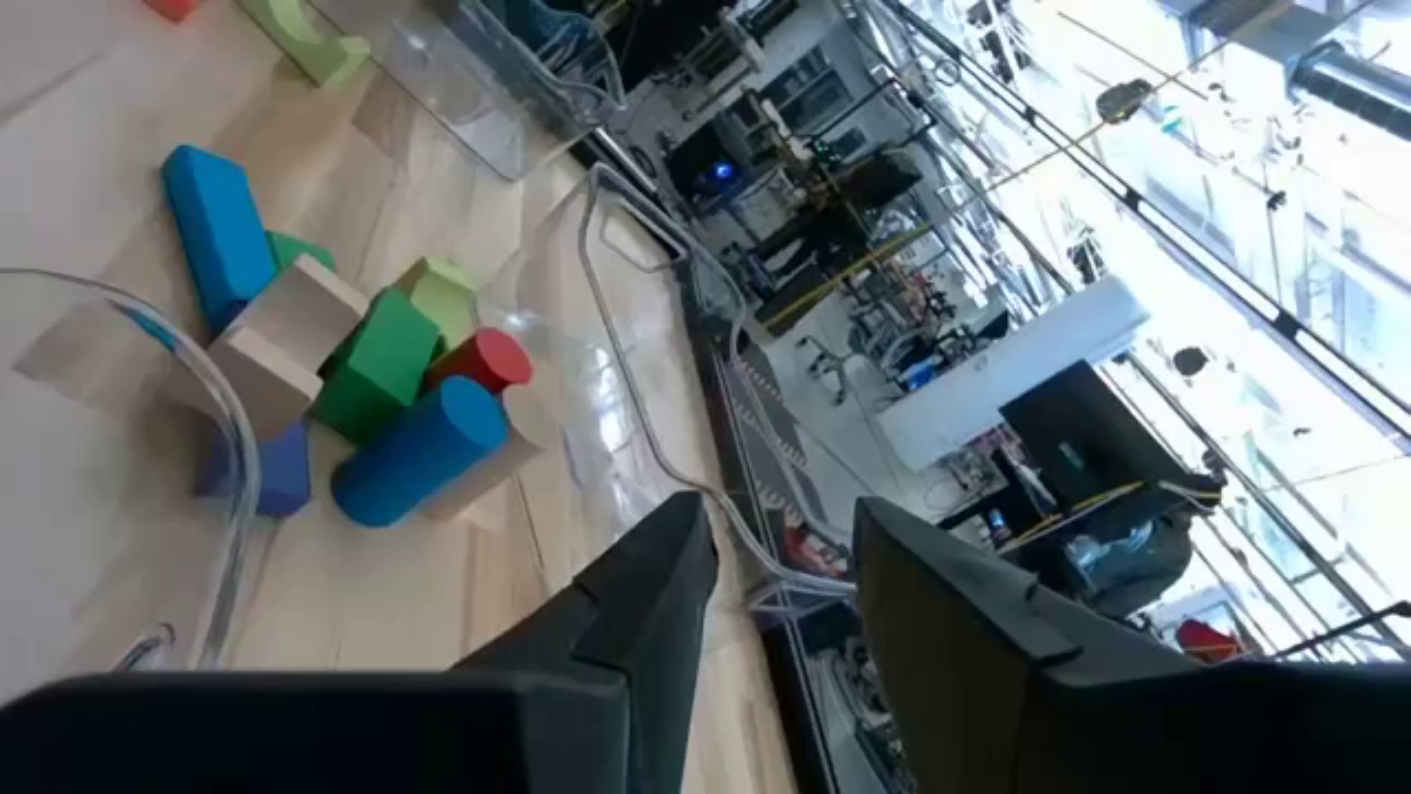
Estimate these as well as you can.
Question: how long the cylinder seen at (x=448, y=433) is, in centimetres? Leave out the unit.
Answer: 6.8

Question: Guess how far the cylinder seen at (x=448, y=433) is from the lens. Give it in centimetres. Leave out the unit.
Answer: 24.4

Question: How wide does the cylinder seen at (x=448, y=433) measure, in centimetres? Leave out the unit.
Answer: 2.8

